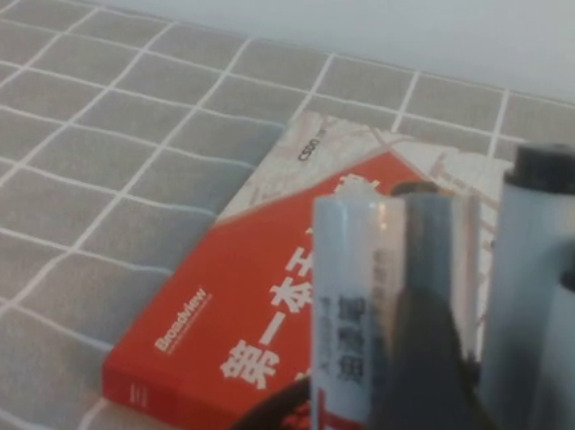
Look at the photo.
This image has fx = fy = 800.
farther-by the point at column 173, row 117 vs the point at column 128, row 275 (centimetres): 9.3
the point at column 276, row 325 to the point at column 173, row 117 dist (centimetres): 16.3
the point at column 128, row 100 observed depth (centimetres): 40.3
